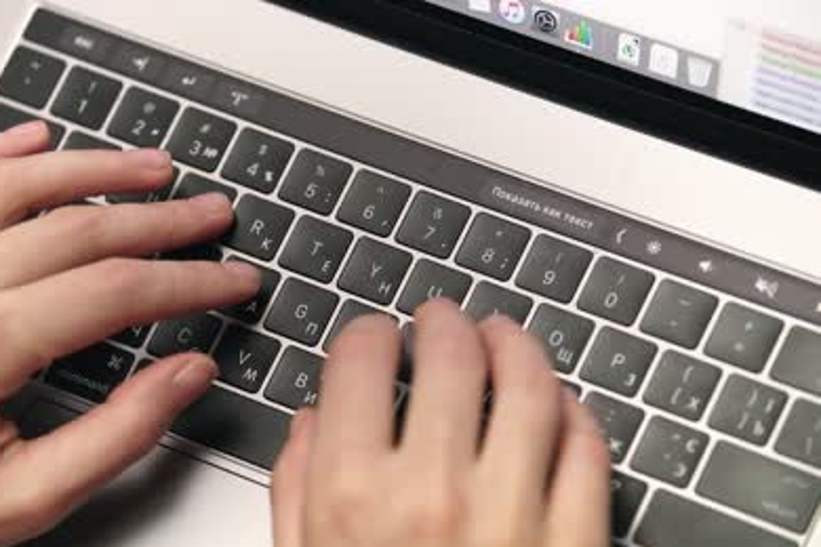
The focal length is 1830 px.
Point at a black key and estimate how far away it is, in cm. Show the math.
Pixel: (236, 428)
Endpoints: (182, 413), (285, 440)
Size in the image = √((285 − 182)² + (440 − 413)²) = 106 px
Actual size ≈ 3.3 cm
Depth = focal length × actual size / size in the image = 1830 × 3.3 / 106 = 57.0 cm
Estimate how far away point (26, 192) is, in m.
0.567
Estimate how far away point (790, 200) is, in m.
0.567
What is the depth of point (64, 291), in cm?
54.5
